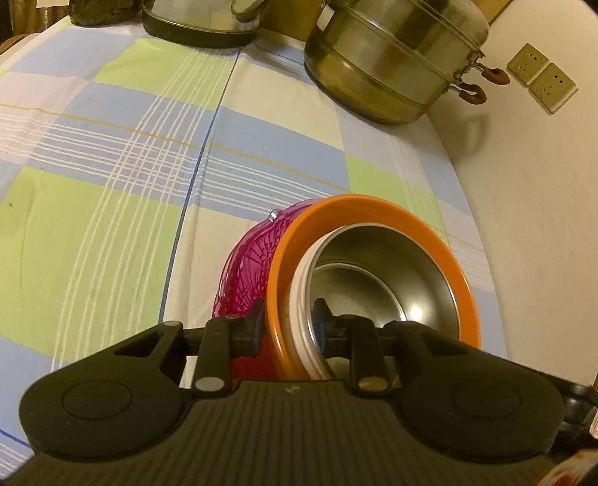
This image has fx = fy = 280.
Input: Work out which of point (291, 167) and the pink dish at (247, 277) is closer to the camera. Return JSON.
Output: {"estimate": "pink dish at (247, 277)"}
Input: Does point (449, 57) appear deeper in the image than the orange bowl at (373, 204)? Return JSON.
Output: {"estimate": true}
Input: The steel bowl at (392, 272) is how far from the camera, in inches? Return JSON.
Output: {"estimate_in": 7.2}
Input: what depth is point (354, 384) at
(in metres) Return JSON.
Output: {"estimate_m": 0.061}
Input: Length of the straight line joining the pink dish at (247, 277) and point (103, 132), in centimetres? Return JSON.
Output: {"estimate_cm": 21.1}
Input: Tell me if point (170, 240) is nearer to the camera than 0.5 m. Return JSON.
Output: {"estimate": true}
